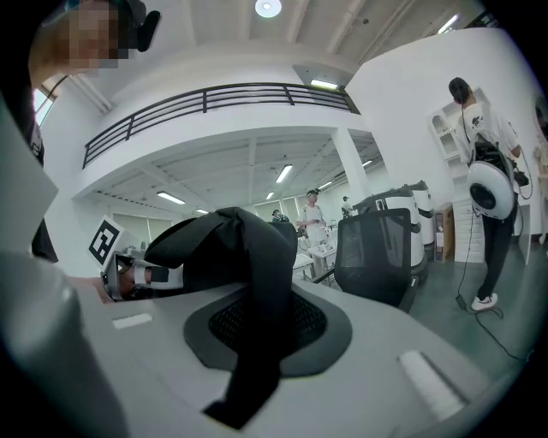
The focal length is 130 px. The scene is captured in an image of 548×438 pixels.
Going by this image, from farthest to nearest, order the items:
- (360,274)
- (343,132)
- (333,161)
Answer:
1. (333,161)
2. (343,132)
3. (360,274)

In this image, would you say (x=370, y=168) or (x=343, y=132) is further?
(x=370, y=168)

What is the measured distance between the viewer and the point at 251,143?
6.874ft

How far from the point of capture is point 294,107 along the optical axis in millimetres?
1818

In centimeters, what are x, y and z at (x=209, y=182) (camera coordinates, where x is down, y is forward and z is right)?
(-95.7, 354.3, -182.5)

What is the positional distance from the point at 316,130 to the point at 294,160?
5.265 ft

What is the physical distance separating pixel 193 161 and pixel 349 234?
9.631 ft

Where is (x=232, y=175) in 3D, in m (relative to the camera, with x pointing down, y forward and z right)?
(-1.131, 3.553, -1.119)

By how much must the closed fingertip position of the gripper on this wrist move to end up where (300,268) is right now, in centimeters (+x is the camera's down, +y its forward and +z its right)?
(59.1, 138.1, 36.3)

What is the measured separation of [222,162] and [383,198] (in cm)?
302.3

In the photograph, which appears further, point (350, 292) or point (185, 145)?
point (185, 145)

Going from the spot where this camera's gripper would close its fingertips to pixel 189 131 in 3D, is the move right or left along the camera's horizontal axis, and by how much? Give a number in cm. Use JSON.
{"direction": "left", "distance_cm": 116.4}

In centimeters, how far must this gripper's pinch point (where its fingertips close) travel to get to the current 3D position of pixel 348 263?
88.0

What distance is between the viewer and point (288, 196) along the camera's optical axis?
18.879 ft

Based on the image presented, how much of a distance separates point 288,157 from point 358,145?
213.5 cm

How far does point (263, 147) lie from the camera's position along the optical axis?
262.2cm

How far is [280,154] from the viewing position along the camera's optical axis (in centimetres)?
307.0

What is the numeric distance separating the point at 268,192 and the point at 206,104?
14.020 ft

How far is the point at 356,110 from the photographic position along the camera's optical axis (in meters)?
2.238

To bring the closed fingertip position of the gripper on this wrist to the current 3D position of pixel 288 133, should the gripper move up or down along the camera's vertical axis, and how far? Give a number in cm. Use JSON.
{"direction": "up", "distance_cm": 139.9}

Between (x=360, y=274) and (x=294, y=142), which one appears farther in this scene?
(x=294, y=142)

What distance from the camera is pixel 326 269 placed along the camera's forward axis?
1662mm

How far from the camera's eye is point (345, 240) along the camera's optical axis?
0.829m

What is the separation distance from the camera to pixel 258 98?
1.898m

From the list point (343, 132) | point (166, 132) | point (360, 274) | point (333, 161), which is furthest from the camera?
point (333, 161)

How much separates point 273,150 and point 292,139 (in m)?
0.532

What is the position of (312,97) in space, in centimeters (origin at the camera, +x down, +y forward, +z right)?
(-253.4, 214.3, 86.9)
